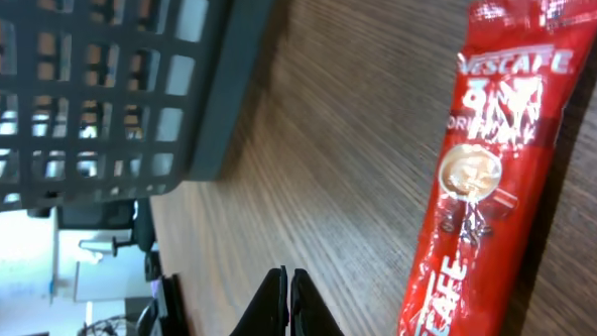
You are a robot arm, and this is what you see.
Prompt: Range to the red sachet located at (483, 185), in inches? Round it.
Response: about 4 inches

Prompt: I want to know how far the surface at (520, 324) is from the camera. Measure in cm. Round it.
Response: about 10 centimeters

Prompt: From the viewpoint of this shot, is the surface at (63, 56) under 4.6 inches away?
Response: no

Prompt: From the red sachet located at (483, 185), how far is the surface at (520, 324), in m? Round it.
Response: about 0.04 meters

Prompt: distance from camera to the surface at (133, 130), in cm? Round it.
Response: about 22 centimeters

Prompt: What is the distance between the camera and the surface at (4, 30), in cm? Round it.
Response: about 15 centimeters

